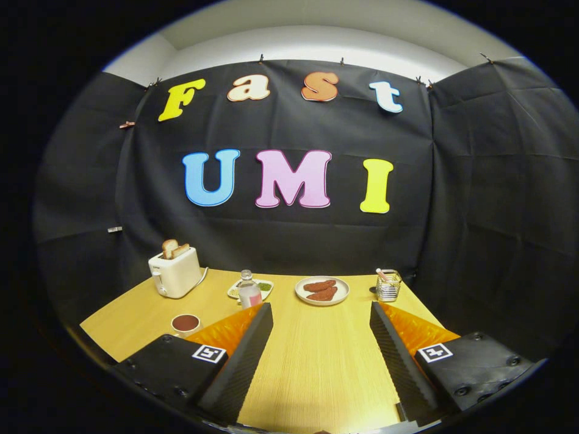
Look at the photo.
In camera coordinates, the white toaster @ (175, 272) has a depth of 624 millimetres.
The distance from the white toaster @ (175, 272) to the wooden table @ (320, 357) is 576 millimetres.
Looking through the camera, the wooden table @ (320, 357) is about 349 millimetres away.
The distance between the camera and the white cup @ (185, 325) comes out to 392 millimetres.
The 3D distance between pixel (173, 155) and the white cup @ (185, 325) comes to 961 millimetres.
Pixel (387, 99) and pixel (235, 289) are 1282 millimetres apart.
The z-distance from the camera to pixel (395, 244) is 936 millimetres.
